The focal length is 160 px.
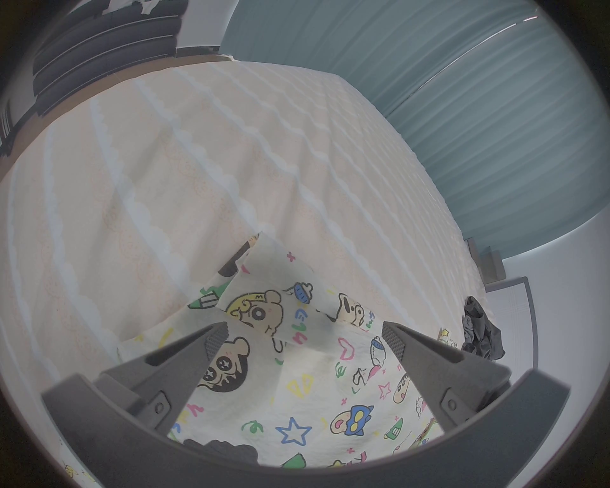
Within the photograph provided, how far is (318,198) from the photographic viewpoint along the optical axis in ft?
0.643

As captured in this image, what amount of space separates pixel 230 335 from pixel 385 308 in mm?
184

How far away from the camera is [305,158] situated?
209 mm

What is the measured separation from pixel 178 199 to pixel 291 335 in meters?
0.144

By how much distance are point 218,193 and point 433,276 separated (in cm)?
44.7

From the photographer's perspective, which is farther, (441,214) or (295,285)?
(441,214)

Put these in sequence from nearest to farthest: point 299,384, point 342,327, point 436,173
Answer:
point 299,384, point 342,327, point 436,173

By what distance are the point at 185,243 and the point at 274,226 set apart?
77 millimetres

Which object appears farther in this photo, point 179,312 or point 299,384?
point 299,384

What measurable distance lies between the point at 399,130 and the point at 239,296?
132.8 centimetres

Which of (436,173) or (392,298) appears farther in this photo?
(436,173)

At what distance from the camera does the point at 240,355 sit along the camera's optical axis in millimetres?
94

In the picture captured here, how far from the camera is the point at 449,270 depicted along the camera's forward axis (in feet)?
1.401

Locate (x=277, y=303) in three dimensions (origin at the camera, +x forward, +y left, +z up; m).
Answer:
(0.116, 0.021, -0.044)

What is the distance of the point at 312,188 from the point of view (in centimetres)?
19.6

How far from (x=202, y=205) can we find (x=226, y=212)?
22 mm

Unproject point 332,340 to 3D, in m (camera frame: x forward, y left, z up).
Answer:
(0.139, -0.025, -0.090)

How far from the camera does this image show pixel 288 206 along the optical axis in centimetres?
16.8

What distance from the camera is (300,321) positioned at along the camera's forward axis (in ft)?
0.406

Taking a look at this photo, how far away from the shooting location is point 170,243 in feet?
0.335

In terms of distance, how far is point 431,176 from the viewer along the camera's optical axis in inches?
38.62

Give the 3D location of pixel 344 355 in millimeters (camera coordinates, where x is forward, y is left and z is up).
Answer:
(143, -39, -112)

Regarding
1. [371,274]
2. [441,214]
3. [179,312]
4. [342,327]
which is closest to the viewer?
[179,312]
